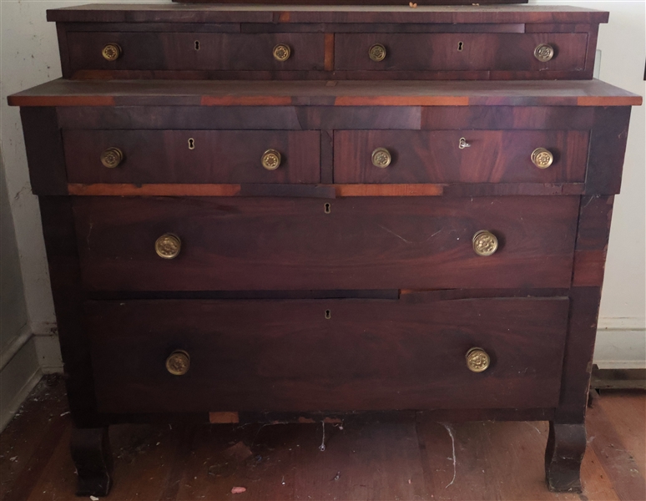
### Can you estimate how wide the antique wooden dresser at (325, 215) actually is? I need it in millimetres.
My estimate is 1071 millimetres.

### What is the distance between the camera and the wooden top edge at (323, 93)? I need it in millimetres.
Estimated at 1722 millimetres.

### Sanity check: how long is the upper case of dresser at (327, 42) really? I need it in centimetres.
My estimate is 104.4 centimetres.

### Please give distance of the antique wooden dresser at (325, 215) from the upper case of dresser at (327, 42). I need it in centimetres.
It comes to 36.0 centimetres.

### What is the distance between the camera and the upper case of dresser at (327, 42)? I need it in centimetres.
Around 190.3 centimetres.

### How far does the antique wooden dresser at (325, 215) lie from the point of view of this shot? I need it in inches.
70.5 inches, roughly.

